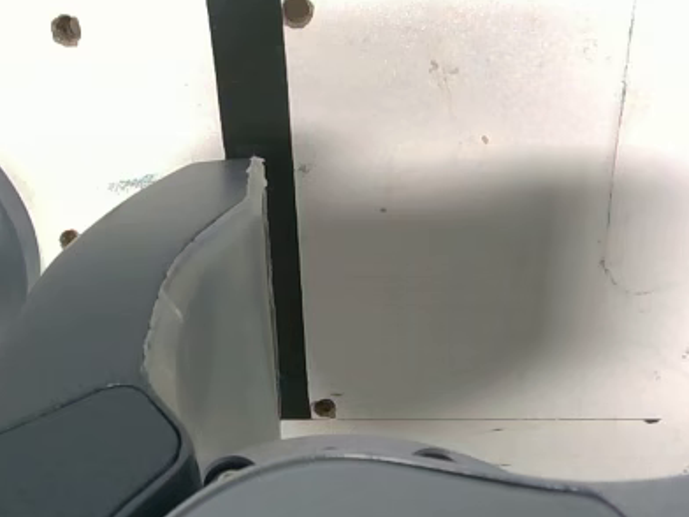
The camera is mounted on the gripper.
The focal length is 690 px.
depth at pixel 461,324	23.1 cm
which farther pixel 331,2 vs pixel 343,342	pixel 343,342
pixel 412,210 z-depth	21.1 cm
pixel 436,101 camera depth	19.5 cm
